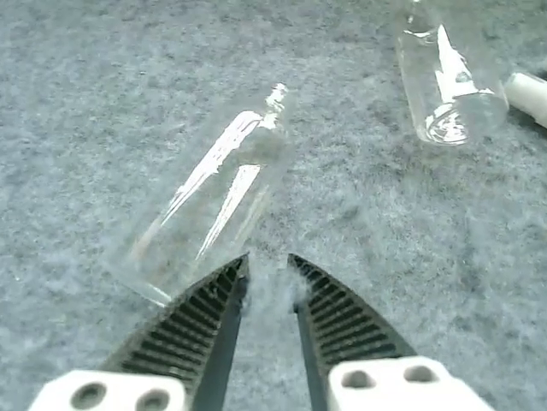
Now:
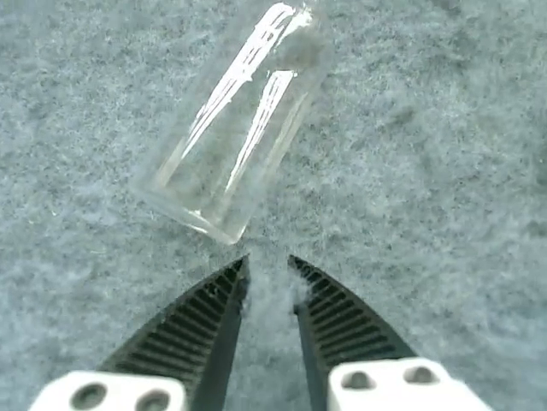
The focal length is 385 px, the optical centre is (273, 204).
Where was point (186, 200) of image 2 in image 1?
[152, 276]
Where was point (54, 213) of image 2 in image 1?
[17, 278]
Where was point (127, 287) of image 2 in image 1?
[82, 358]
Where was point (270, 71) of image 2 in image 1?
[238, 164]
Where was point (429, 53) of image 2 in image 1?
[373, 161]
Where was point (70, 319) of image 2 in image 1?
[20, 388]
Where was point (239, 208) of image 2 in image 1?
hidden
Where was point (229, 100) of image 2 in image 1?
[198, 187]
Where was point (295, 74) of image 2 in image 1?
[260, 167]
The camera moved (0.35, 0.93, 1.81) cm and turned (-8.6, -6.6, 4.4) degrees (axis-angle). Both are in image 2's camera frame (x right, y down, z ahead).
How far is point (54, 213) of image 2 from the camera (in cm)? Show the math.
Match in image 1: (17, 278)
Lens distortion: small
With the camera's turn undone = (17, 278) rotated by (8.6, 6.6, -4.4) degrees = (84, 233)
Shift in x = 84 − 54 = 30 px
Pixels from centre = 84 − 273 = -189 px
Depth = (focal length × move right − pixels from centre × move ahead) / shift = (385 × 0.35 − (-189) × 1.81) / 30 = (134.75 − (-342.09)) / 30 = 476.84 / 30 = 15.9 cm
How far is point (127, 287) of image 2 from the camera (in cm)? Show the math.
Match in image 1: (82, 358)
Lens distortion: small
With the camera's turn undone = (82, 358) rotated by (8.6, 6.6, -4.4) degrees = (151, 300)
Shift in x = 151 − 127 = 24 px
Pixels from centre = 151 − 273 = -122 px
Depth = (focal length × move right − pixels from centre × move ahead) / shift = (385 × 0.35 − (-122) × 1.81) / 24 = (134.75 − (-220.82)) / 24 = 355.57 / 24 = 14.8 cm
